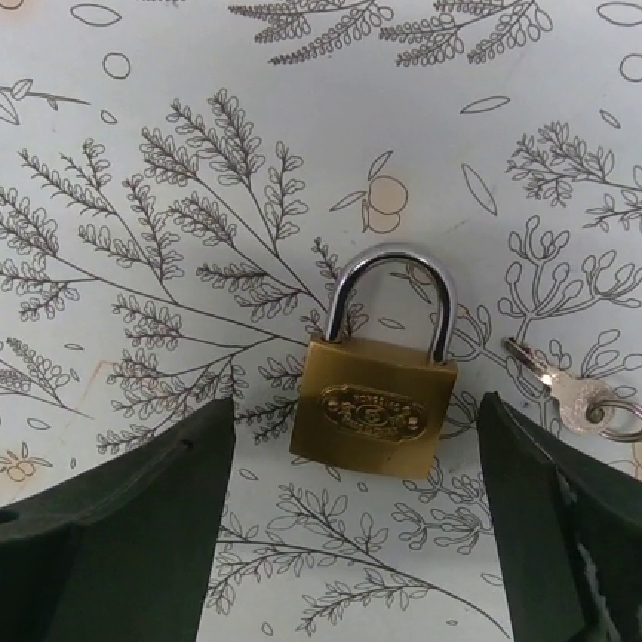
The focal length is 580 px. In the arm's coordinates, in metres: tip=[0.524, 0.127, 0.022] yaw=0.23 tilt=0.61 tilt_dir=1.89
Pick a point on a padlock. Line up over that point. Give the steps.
Padlock: at (372, 396)
Going straight down, the gripper lands at: (356, 412)
Gap right in the image ≈ 0.005 m
Gap up in the image ≈ 0.007 m
Image right, in the arm's axes = (cos(yaw), sin(yaw)) = (cos(0.23), sin(0.23)) = (0.974, 0.228)
Image up, in the arm's axes = (-sin(yaw), cos(yaw)) = (-0.228, 0.974)
Move = gap right × image right + gap up × image up = 0.005 × (0.974, 0.228) + 0.007 × (-0.228, 0.974) = (0.003, 0.008) m
New position = tip + move = (0.524, 0.127) + (0.003, 0.008) = (0.527, 0.135) m
Length of the move = √(0.003² + 0.008²) = 0.009 m
Lined up before the move (within 0.02 m)? 0.009 < 0.02, so yes
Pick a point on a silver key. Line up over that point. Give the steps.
Silver key: at (571, 390)
Going straight down, the gripper lands at: (356, 412)
Gap right in the image ≈ 0.055 m
Gap up in the image ≈ 0.006 m
Image right, in the arm's axes = (cos(yaw), sin(yaw)) = (cos(0.23), sin(0.23)) = (0.974, 0.228)
Image up, in the arm's axes = (-sin(yaw), cos(yaw)) = (-0.228, 0.974)
Move = gap right × image right + gap up × image up = 0.055 × (0.974, 0.228) + 0.006 × (-0.228, 0.974) = (0.052, 0.018) m
New position = tip + move = (0.524, 0.127) + (0.052, 0.018) = (0.576, 0.145) m
Length of the move = √(0.052² + 0.018²) = 0.055 m
Lined up before the move (within 0.02 m)? 0.055 ≥ 0.02, so no
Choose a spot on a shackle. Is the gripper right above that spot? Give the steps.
Shackle: at (380, 255)
Going straight down, the gripper lands at: (356, 412)
Gap right in the image ≈ 0.005 m
Gap up in the image ≈ 0.040 m
Image right, in the arm's axes = (cos(yaw), sin(yaw)) = (cos(0.23), sin(0.23)) = (0.974, 0.228)
Image up, in the arm's axes = (-sin(yaw), cos(yaw)) = (-0.228, 0.974)
Move = gap right × image right + gap up × image up = 0.005 × (0.974, 0.228) + 0.040 × (-0.228, 0.974) = (-0.004, 0.040) m
New position = tip + move = (0.524, 0.127) + (-0.004, 0.040) = (0.520, 0.167) m
Length of the move = √((-0.004)² + 0.040²) = 0.040 m
Lined up (within 0.02 m)? 0.040 ≥ 0.02, so no
